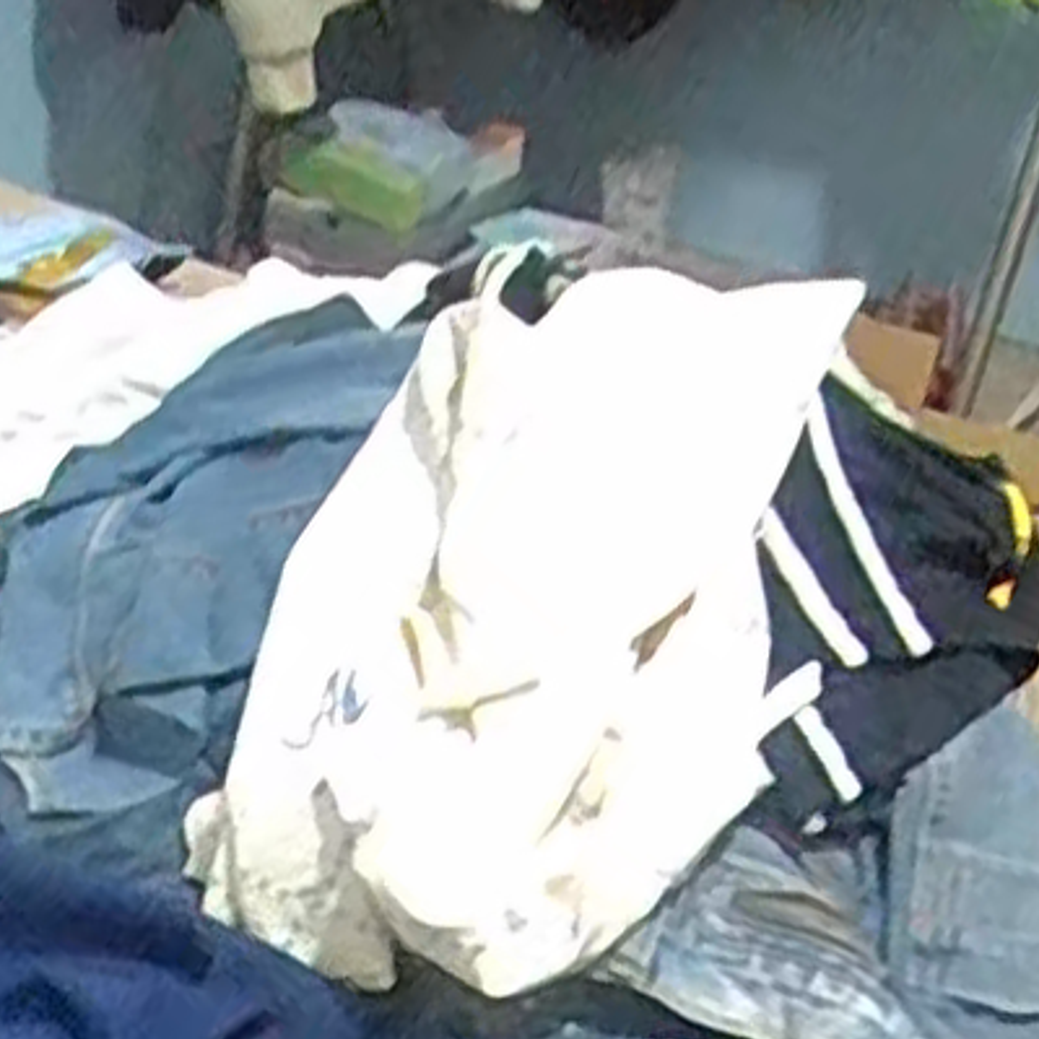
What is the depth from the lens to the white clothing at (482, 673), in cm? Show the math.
Edge pixels: (657, 268), (376, 991)
Physical size across the view ≈ 36.6 cm
Size in the image = √((657 − 376)² + (991 − 268)²) = 776 px
Focal length ≈ 1670 px
Distance = focal length × physical size / size in the image = 1670 × 36.6 / 776 = 78.8 cm
